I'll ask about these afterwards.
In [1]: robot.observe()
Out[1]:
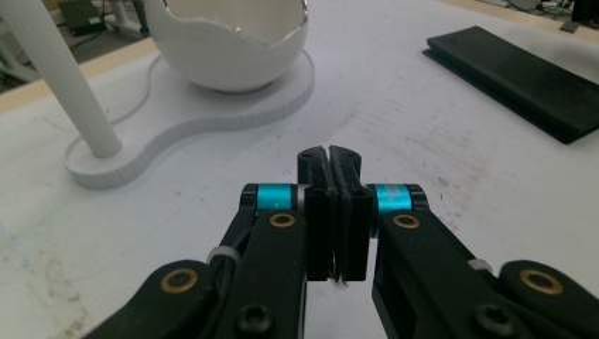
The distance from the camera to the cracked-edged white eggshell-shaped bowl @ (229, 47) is 22.2cm.
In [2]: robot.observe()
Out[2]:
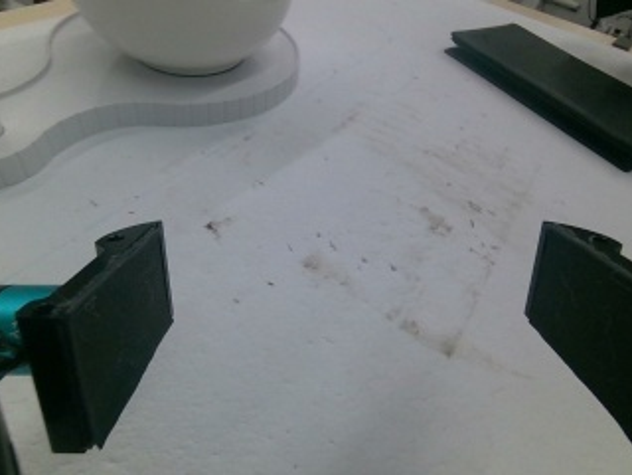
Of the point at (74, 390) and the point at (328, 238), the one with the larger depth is the point at (328, 238).
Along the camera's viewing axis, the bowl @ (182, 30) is 22.6cm out.
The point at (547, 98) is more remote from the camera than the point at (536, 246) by 9.7cm.
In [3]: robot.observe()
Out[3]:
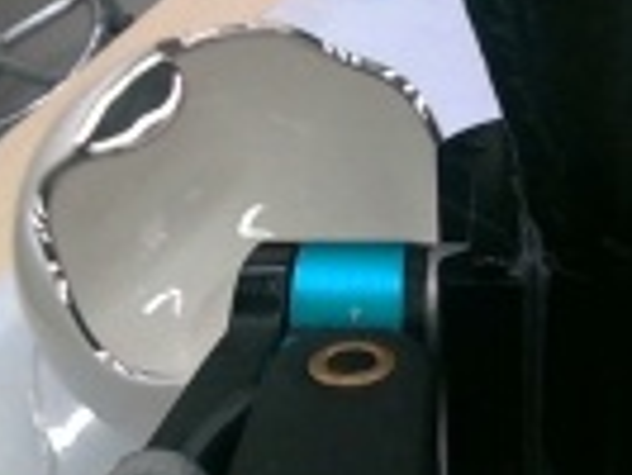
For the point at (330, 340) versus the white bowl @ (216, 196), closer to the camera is the point at (330, 340).
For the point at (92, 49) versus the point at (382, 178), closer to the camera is the point at (382, 178).
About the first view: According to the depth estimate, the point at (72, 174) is 21.7cm from the camera.
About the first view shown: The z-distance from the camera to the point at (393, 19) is 44.8cm.
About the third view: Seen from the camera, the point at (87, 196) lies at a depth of 30.9cm.
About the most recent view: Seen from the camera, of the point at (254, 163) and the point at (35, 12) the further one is the point at (35, 12).
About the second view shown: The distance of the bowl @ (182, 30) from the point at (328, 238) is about 13.5cm.
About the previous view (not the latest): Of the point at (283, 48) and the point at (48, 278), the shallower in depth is the point at (48, 278).
